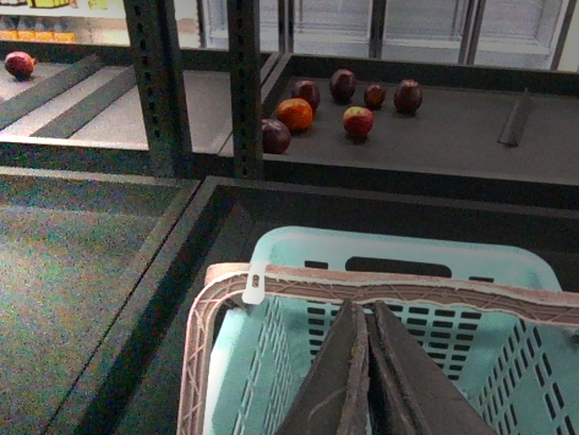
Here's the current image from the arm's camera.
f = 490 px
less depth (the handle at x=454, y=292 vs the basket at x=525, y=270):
The handle.
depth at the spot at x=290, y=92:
1445 millimetres.
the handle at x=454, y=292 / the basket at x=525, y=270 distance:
242 millimetres.
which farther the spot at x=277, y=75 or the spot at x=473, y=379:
The spot at x=277, y=75.
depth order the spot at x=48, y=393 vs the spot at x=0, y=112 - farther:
The spot at x=0, y=112.
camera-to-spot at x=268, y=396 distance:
458 millimetres.
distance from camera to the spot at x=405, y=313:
501 millimetres.
